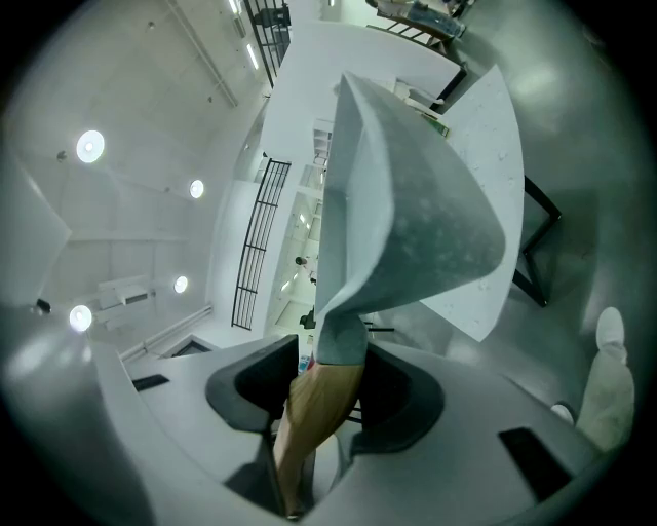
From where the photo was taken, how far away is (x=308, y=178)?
4.48 metres

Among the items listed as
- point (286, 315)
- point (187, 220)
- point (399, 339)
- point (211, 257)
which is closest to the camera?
point (399, 339)

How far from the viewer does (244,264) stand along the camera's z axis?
4642 mm

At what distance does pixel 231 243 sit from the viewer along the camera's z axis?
4.49m

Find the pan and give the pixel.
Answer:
(421, 207)

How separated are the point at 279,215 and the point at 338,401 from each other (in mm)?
4826

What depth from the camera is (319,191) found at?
4341 millimetres

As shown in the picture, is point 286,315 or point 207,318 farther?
point 286,315

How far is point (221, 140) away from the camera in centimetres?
347.5

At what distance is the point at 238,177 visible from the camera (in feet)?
13.97

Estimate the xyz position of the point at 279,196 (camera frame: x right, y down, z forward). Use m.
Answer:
(-1.442, -1.974, 4.327)

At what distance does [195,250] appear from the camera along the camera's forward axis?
3956mm

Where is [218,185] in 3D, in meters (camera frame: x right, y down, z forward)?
(-3.354, -2.363, 3.877)

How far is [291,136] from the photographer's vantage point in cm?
278.2

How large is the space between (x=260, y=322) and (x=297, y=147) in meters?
5.37

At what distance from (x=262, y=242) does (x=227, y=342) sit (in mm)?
3362

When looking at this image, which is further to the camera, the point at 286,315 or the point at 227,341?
the point at 286,315

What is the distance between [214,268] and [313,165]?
4549 mm
